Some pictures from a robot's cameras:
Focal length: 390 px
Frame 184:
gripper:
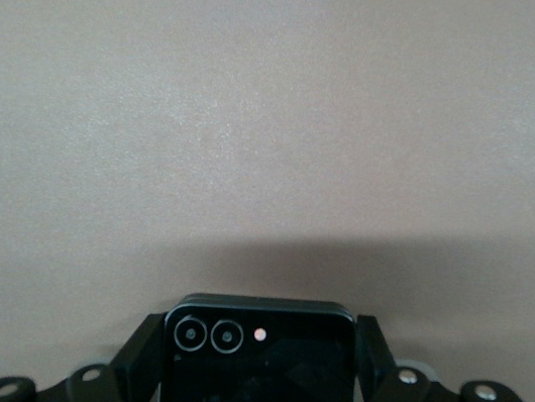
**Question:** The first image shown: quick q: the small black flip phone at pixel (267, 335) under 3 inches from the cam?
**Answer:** no

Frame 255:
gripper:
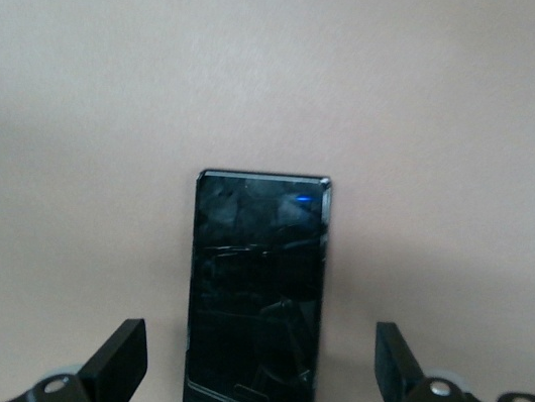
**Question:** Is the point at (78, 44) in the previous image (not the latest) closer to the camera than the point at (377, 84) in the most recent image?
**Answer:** yes

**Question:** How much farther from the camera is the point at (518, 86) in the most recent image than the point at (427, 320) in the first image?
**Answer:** 1.6 inches

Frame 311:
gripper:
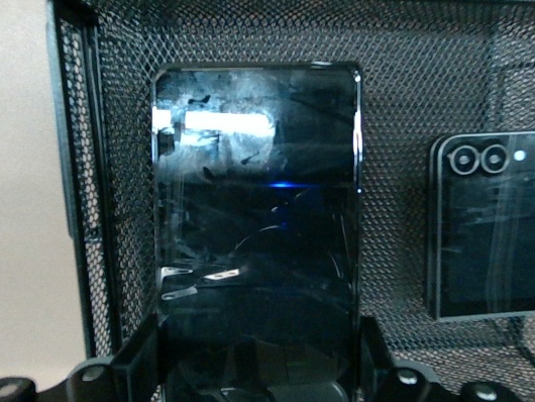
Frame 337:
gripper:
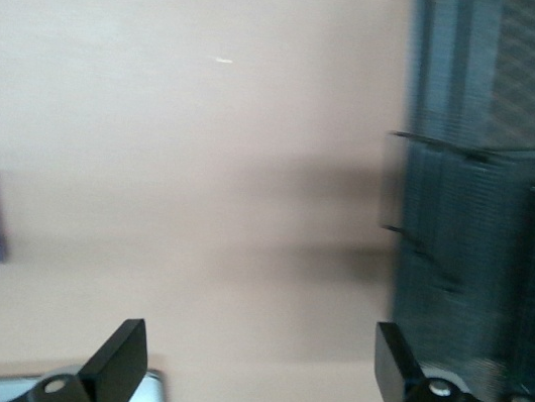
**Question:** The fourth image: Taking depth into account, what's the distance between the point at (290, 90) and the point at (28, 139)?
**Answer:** 9.0 inches

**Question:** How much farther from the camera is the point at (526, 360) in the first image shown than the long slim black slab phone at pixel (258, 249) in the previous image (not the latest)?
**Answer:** 0.8 inches

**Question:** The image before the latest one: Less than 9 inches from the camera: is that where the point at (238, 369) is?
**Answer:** yes

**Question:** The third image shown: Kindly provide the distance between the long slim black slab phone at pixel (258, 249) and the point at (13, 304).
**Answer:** 10.6 inches

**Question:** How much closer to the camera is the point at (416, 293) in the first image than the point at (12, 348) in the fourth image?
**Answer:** 9.2 inches

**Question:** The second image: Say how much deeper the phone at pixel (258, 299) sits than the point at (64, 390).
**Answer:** 3.8 inches

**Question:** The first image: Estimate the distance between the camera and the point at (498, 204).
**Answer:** 6.1 inches

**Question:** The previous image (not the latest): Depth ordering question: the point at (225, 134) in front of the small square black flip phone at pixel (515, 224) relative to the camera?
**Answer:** yes

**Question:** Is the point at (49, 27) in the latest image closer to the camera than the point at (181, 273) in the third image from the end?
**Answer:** no

